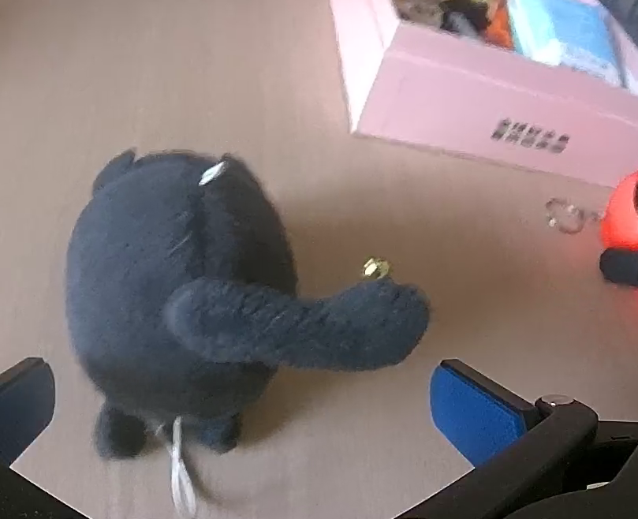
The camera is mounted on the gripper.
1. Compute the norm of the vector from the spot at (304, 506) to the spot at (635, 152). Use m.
My estimate is 0.279 metres.
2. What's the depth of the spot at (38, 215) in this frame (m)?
I'd estimate 0.219 metres.
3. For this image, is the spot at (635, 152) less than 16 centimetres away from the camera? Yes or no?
no
